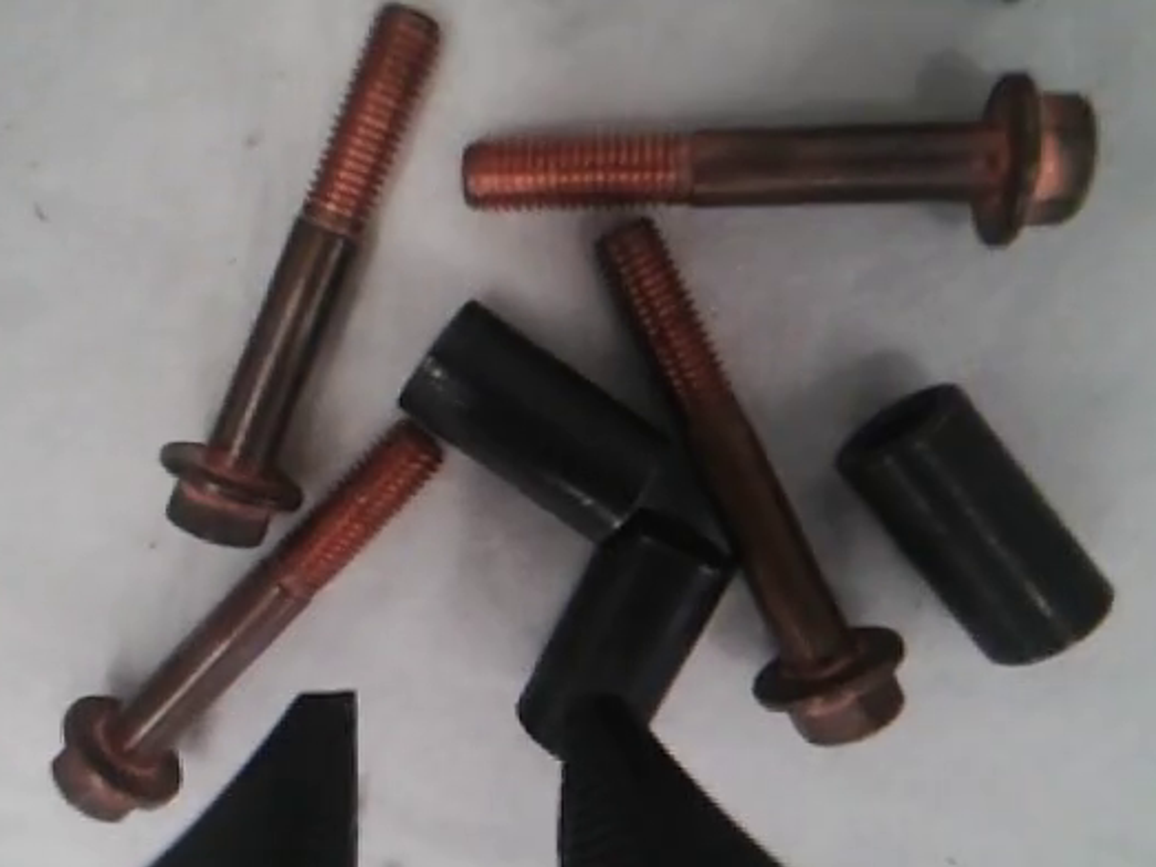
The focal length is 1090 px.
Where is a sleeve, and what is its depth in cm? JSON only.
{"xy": [626, 631], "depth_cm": 13.7}
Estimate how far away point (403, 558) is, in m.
0.152
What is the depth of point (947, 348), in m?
0.135
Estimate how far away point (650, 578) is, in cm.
13.5
